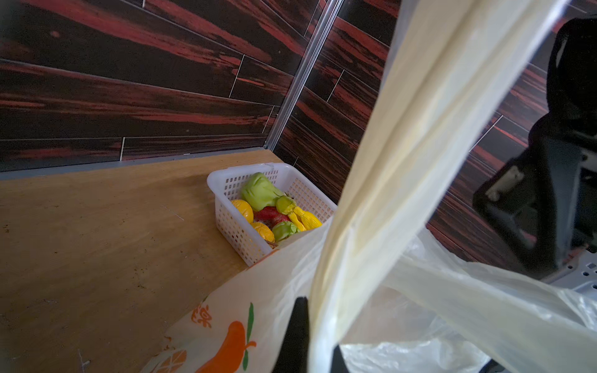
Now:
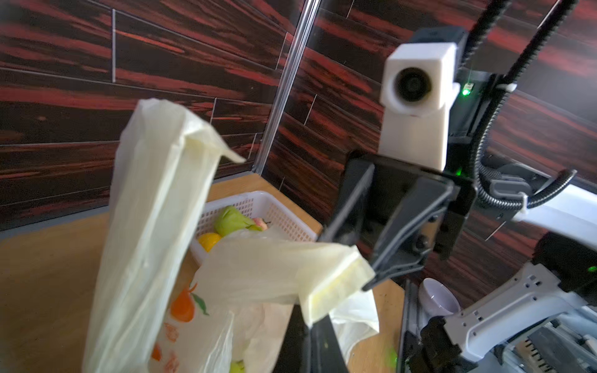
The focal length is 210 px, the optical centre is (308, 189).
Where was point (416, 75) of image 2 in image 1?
moved
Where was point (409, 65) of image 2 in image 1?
moved
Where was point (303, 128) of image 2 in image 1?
[325, 105]
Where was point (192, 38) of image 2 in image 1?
out of view
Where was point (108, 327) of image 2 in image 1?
moved
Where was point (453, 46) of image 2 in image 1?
moved
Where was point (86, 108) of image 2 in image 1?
[108, 32]
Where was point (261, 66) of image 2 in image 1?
[292, 28]
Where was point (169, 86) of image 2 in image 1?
[200, 28]
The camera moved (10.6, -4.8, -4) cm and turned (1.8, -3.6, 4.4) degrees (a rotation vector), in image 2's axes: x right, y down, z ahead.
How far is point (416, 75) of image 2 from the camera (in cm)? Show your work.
In image 1: it moved, so can't triangulate
Estimated depth ≈ 12.2 cm
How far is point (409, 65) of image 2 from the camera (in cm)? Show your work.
In image 1: it moved, so can't triangulate
Estimated depth ≈ 12.1 cm
